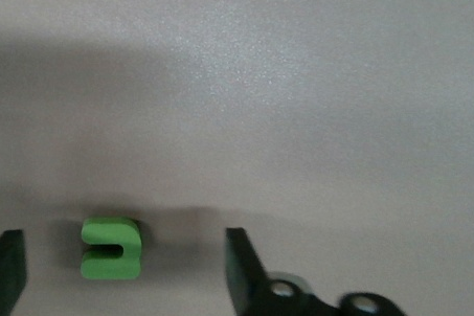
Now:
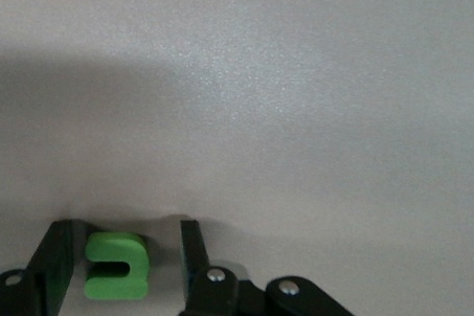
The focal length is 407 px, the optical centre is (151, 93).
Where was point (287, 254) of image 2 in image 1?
[271, 238]
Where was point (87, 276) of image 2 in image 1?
[83, 258]
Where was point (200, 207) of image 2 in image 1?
[190, 194]
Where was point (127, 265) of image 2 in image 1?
[120, 247]
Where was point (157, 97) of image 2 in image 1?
[150, 90]
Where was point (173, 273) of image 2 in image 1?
[165, 255]
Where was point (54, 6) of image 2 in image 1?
[52, 3]
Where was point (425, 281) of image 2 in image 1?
[399, 263]
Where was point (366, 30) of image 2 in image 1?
[350, 27]
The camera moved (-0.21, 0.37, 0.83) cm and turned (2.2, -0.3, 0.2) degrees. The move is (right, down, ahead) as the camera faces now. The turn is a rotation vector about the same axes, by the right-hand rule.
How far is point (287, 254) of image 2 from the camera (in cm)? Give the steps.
In image 1: (271, 238)
Lens distortion: small
Corrected for the turn = (271, 238) rotated by (-2.2, 0.3, -0.2) degrees = (276, 256)
Disparity in x = 276 − 287 = -11 px
Pixels from centre = 276 − 151 = 125 px
Depth = (focal length × move right − pixels from centre × move ahead) ÷ disparity = (407 × (-0.21) − 125 × 0.83) ÷ (-11) = (-85.47 − 103.75) ÷ (-11) = -189.22 ÷ (-11) = 17.2 cm
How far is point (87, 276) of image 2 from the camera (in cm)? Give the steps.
In image 1: (83, 258)
Lens distortion: small
Corrected for the turn = (83, 258) rotated by (-2.2, 0.3, -0.2) degrees = (85, 277)
Disparity in x = 85 − 87 = -2 px, too small to triangulate
Depth by eye ≈ 15.2 cm
